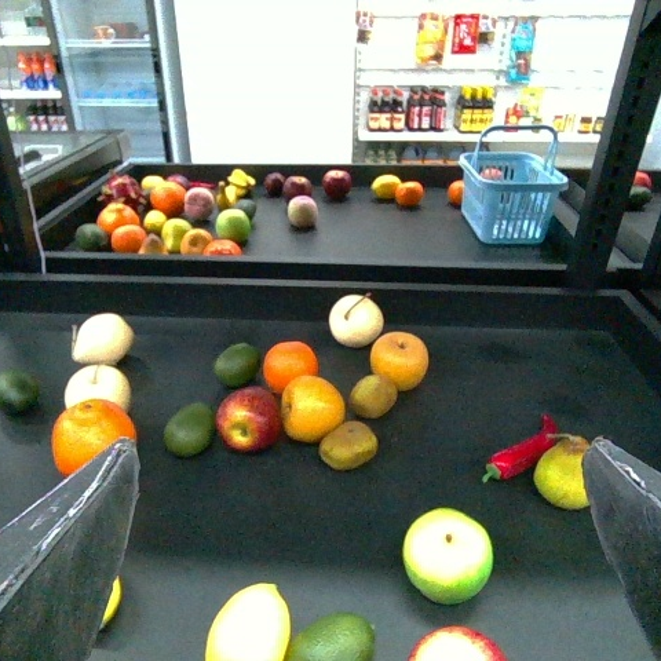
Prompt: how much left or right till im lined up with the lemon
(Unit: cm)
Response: It comes to 5.9 cm left.

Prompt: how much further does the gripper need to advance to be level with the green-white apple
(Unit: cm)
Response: That'd be 25.6 cm.

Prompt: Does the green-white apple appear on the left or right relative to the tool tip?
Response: Right, judging by the image.

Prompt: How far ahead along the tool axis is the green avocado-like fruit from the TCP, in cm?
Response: Around 18.5 cm forward.

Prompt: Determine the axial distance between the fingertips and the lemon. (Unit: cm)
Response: That'd be 19.3 cm.

